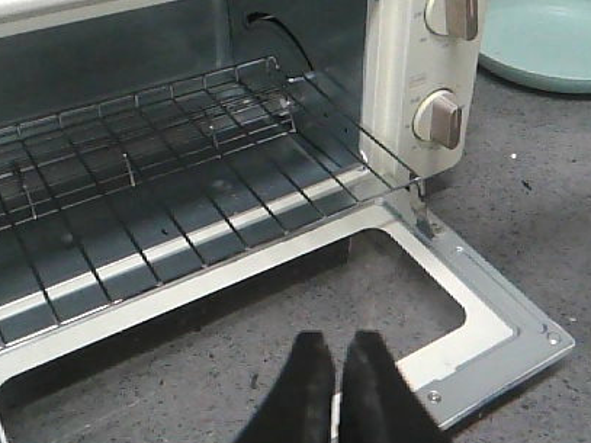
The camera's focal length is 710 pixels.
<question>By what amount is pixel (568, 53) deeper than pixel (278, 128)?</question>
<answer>Depth difference is 13.4 cm.</answer>
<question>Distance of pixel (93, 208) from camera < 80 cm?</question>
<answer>yes</answer>
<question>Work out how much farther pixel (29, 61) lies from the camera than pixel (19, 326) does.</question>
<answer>Depth difference is 8.8 cm.</answer>
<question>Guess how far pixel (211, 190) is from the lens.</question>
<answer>The camera is 46.7 cm from pixel (211, 190).</answer>
